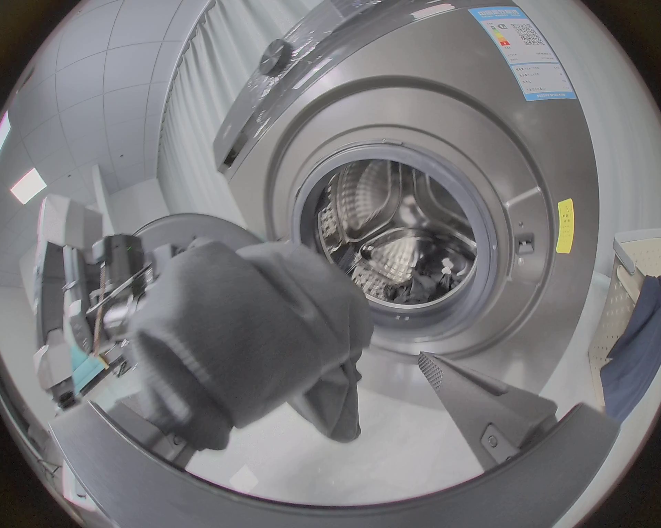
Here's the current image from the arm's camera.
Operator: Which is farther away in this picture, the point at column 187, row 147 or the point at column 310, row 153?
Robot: The point at column 187, row 147 is more distant.
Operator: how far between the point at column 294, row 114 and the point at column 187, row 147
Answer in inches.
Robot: ~87.0 inches
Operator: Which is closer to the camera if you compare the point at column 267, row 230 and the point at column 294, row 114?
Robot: The point at column 294, row 114, I think.
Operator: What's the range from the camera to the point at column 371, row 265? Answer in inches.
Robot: I'd estimate 25.2 inches.
